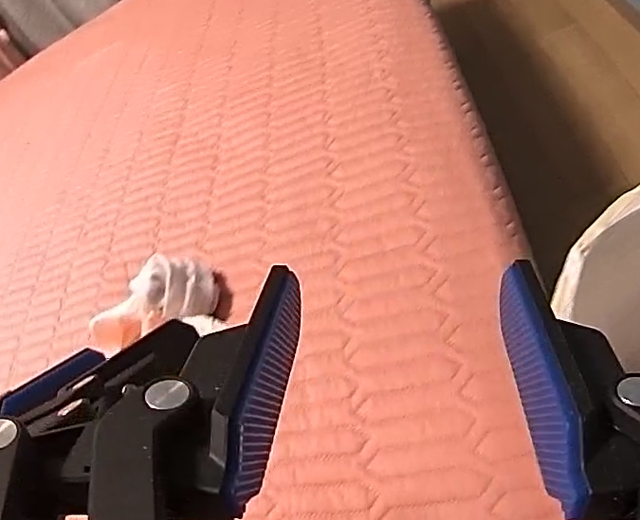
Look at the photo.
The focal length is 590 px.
The scene depth at the surface at (304,105) is 58 centimetres.
Relative to the camera, the surface at (39,138) sits at a depth of 93 centimetres.
In this photo, of the surface at (459,224) and the surface at (614,494), the one closer to the camera is the surface at (614,494).
The camera is separated from the surface at (383,55) by 58 centimetres.
The z-distance from the camera to the surface at (232,35) is 79 centimetres.
The distance separating the surface at (614,494) and the surface at (304,105) is roughly 55 centimetres.
